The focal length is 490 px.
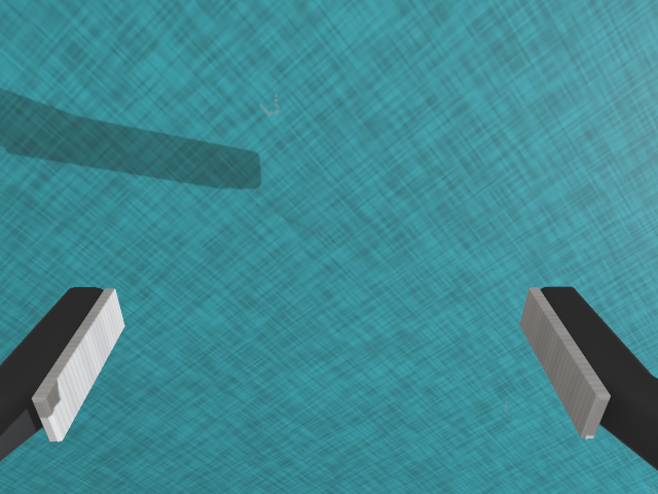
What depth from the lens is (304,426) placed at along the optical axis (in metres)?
0.18

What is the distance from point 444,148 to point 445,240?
2.8cm

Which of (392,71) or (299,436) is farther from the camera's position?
(299,436)

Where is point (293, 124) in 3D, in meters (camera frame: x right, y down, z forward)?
(-0.009, -0.031, 0.126)

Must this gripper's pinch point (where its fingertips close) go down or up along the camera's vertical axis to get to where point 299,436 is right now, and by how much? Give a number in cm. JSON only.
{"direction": "down", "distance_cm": 5.8}

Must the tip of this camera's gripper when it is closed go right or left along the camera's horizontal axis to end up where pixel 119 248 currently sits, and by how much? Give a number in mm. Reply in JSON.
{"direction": "left", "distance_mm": 59}

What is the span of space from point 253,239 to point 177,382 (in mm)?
63

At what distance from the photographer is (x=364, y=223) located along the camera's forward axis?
0.461 feet

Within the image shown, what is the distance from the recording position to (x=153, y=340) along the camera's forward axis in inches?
6.24

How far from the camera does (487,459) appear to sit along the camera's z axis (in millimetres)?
194

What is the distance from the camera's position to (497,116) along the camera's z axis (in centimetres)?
12.7

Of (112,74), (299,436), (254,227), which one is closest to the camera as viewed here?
(112,74)

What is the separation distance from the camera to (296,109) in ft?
0.41

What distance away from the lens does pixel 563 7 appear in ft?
0.38

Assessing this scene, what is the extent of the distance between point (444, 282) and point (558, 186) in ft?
0.14

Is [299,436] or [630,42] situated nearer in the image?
[630,42]

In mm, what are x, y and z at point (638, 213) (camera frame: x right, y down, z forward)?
(90, -10, 142)

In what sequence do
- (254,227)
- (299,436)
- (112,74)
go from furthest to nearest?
(299,436) → (254,227) → (112,74)

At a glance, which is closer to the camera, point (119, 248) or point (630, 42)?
point (630, 42)

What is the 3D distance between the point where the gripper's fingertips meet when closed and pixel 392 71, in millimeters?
60

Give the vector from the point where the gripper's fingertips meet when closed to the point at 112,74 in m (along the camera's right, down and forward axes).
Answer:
(-0.051, -0.054, 0.016)

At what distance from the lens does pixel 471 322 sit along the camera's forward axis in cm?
16.0

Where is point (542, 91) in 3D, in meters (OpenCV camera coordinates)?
(0.054, -0.039, 0.124)

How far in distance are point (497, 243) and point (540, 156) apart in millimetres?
27

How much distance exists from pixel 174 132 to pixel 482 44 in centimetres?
7.9

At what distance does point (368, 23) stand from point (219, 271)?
0.260ft

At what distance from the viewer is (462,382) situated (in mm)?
173
